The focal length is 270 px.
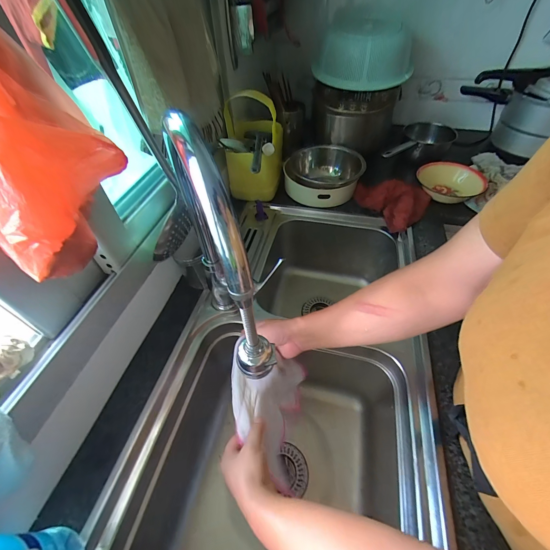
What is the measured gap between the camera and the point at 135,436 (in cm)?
41.1

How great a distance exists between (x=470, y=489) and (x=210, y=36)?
878 mm

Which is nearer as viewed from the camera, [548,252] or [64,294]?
[548,252]

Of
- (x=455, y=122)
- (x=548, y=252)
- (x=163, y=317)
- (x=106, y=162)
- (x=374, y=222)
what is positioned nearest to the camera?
(x=548, y=252)

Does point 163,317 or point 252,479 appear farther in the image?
point 163,317

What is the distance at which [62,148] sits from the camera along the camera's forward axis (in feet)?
0.756

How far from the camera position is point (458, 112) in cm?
103.0

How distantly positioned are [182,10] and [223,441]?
82.1 centimetres

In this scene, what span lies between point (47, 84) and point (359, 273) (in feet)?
2.451

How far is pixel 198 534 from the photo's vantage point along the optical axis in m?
0.487

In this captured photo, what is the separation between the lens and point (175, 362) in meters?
0.482

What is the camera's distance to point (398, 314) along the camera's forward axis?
14.31 inches

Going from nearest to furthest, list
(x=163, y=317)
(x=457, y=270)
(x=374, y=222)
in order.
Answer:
(x=457, y=270)
(x=163, y=317)
(x=374, y=222)

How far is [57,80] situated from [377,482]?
3.856 ft

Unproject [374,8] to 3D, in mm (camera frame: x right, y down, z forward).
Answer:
(262, -703, 722)

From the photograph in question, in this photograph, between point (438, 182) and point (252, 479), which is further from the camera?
point (438, 182)

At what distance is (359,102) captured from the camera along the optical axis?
28.36 inches

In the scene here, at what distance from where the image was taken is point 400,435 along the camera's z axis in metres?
0.429

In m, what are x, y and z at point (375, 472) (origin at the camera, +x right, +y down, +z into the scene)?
(0.192, 0.375, 0.519)

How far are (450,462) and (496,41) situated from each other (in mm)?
1070

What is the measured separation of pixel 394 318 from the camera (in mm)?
367

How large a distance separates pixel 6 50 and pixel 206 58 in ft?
1.712

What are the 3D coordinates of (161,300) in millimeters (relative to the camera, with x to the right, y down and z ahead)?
(-226, 51, 544)
